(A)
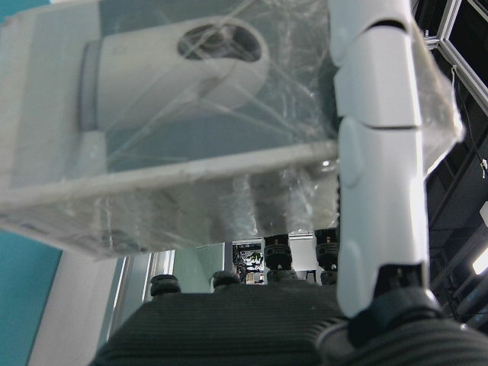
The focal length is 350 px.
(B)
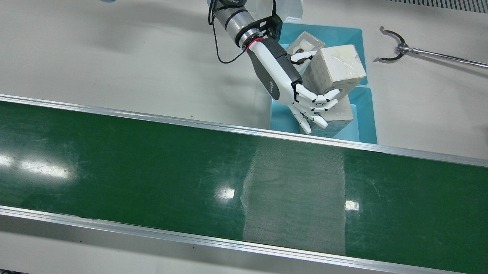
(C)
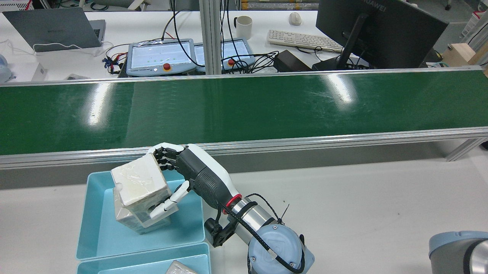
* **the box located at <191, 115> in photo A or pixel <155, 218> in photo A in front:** the box located at <191, 115> in photo A
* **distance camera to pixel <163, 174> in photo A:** 0.102 m
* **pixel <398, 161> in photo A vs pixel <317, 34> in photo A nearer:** pixel <398, 161> in photo A
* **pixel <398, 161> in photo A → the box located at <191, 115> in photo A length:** 0.062 m
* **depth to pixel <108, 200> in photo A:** 0.108 m
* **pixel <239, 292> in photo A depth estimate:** 0.090 m
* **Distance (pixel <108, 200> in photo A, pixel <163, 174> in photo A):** 0.021 m
